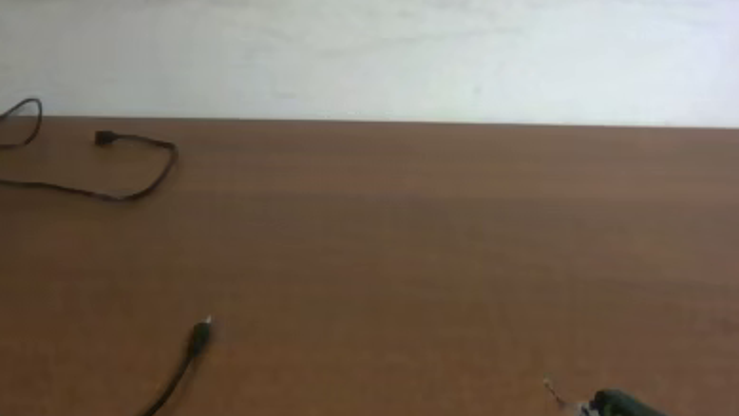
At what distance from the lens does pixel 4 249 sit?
0.405 metres

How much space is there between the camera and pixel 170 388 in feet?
1.028

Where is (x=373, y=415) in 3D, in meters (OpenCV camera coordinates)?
(0.001, 0.103, 0.310)

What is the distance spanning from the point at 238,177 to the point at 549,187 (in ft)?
0.850

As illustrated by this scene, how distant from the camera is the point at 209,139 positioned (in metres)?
0.573

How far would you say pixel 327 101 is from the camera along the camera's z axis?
2.037 ft

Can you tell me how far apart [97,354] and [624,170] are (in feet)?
1.486

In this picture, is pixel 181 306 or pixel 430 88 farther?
pixel 430 88

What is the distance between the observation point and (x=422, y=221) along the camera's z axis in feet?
1.541

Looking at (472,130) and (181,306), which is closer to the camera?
(181,306)

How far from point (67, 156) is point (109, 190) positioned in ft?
0.279

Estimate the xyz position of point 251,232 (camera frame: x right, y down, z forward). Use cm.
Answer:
(-8.6, 1.8, 44.3)

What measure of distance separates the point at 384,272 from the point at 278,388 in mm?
120

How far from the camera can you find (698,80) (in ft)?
2.056

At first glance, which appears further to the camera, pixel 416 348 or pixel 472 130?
pixel 472 130

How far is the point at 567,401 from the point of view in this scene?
329mm

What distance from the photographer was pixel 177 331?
350mm

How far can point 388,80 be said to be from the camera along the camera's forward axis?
2.008 feet

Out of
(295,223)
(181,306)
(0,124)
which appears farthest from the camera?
(0,124)

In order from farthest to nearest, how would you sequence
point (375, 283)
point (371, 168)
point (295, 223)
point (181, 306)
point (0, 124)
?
point (0, 124), point (371, 168), point (295, 223), point (375, 283), point (181, 306)

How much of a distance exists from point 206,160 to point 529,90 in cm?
32.1

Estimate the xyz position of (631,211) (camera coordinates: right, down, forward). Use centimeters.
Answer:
(20.1, 0.3, 50.1)

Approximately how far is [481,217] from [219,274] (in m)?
0.203
